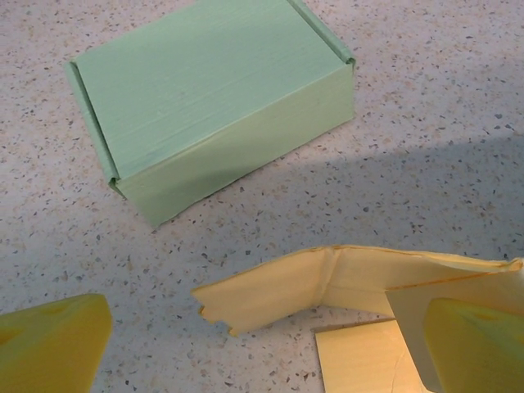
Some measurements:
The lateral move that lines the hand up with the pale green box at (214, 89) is 1.2 in left.
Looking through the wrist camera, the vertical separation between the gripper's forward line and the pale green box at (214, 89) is 1.7 in up.
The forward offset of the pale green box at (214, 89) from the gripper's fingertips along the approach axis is 4.8 in.
